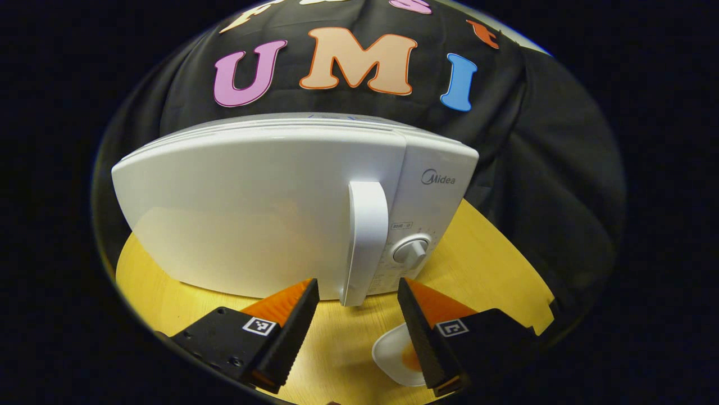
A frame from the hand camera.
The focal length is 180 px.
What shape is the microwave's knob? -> Round
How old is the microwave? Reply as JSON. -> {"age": null, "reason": "can't tell from the photo"}
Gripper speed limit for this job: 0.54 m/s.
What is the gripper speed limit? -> The gripper speed limit is 0.54 m/s.
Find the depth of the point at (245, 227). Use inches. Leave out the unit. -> 4.8
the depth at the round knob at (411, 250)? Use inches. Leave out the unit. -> 6.6
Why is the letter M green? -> The letter M isn't green; it is a peach-orange colour.
